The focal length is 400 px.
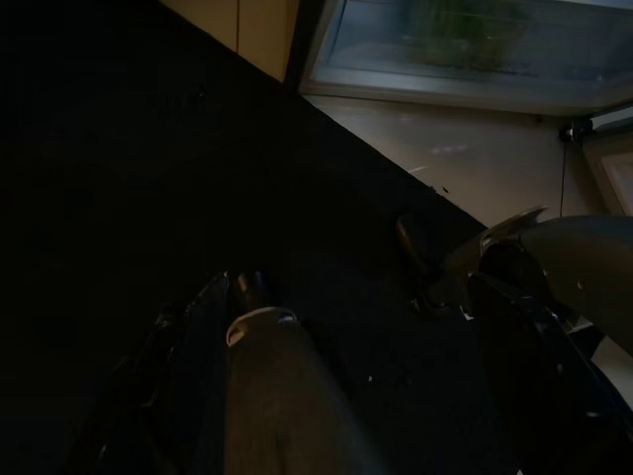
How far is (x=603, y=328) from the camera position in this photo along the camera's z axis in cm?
22.0

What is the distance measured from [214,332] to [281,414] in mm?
73

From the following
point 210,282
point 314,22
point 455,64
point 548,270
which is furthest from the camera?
point 455,64

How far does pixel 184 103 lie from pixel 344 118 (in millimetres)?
236

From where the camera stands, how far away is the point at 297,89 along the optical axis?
0.57 m

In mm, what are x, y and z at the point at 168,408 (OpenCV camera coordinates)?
(-26, 30, 68)

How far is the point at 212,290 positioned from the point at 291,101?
0.52m

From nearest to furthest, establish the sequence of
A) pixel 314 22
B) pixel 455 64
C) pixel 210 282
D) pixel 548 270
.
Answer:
pixel 210 282, pixel 548 270, pixel 314 22, pixel 455 64

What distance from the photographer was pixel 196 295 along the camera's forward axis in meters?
0.09

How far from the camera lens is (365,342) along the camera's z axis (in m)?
0.59

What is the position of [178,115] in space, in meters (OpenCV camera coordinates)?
(-0.197, -0.171, 0.545)

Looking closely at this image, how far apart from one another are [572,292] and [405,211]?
38.8cm

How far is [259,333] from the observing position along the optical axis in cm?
25.8

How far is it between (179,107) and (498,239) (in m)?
0.45

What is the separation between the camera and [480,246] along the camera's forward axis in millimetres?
361

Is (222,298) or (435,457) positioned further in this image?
(435,457)

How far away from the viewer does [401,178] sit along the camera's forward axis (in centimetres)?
62.2

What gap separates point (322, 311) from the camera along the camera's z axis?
0.58 meters

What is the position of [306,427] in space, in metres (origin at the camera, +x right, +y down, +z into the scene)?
(-0.005, 0.071, 0.147)

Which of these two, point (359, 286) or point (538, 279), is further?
point (359, 286)

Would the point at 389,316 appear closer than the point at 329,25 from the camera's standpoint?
No

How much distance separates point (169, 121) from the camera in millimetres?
543

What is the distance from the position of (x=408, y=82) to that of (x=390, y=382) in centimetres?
44.6
